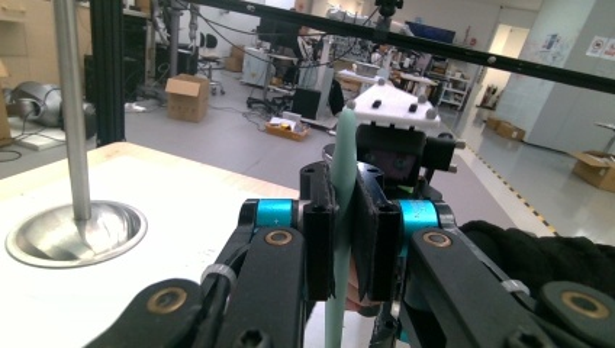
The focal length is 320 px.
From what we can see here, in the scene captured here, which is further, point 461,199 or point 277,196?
point 461,199

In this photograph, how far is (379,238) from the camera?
0.258 ft

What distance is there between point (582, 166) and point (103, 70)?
4.880 m

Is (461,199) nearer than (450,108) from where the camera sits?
Yes

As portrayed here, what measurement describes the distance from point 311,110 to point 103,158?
302.8 cm

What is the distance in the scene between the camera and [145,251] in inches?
15.68

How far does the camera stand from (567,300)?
0.055 metres

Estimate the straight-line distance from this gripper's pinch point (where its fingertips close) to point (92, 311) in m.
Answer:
0.323

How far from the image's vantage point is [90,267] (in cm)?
35.8

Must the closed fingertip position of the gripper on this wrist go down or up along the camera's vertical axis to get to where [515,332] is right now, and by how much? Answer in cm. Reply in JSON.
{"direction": "down", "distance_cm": 1.6}

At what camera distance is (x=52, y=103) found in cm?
203.5

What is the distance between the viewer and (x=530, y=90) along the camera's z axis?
4442 mm

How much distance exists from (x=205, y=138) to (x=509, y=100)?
4576 mm

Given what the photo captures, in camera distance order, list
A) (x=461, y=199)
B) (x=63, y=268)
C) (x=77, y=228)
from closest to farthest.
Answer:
(x=63, y=268) < (x=77, y=228) < (x=461, y=199)

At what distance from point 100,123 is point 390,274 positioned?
4.986 ft

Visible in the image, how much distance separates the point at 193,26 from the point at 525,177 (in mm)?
3952

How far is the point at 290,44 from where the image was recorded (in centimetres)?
350.8

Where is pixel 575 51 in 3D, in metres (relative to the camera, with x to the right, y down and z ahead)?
(3.534, -1.616, 4.128)

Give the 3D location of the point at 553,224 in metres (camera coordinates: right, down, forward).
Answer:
(1.902, 0.390, 2.415)

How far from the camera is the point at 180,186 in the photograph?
0.567 metres

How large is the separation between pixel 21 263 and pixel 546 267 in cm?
53.7

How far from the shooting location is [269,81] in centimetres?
395.9

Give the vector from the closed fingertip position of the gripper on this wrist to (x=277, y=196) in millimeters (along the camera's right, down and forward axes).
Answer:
(-68, 37, 500)

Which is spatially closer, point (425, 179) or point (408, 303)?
point (408, 303)

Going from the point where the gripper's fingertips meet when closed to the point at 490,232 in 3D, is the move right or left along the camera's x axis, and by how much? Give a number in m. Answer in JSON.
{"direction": "right", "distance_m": 0.172}

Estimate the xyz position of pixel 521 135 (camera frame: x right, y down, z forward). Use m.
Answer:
(3.081, -0.549, 4.502)

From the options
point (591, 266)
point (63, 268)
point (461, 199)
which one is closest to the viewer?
point (591, 266)
